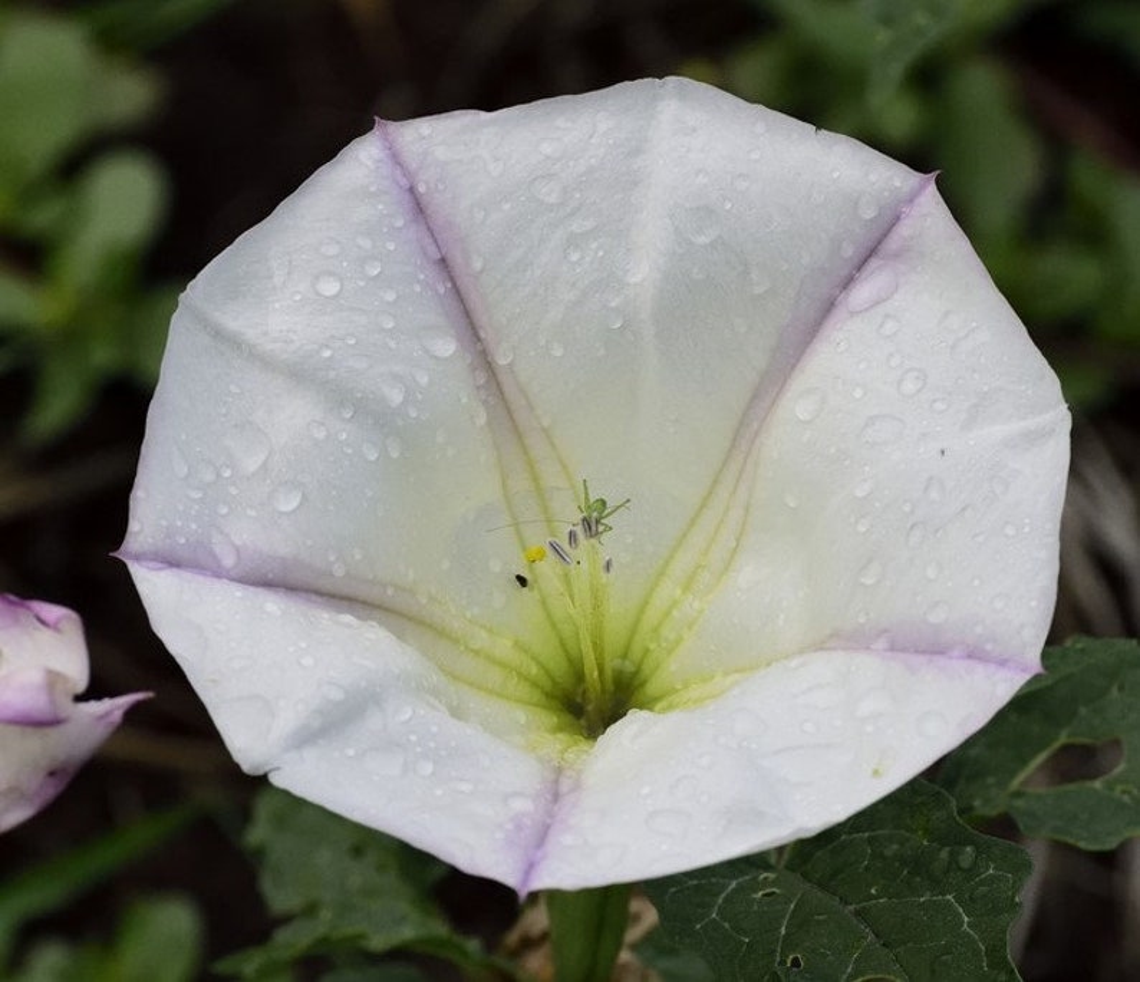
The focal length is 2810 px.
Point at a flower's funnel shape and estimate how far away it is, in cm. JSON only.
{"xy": [641, 388], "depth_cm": 33.4}
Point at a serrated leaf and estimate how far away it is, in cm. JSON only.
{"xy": [342, 892], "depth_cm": 37.9}
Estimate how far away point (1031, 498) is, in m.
0.298
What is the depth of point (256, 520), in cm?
30.9
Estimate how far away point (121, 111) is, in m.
0.535
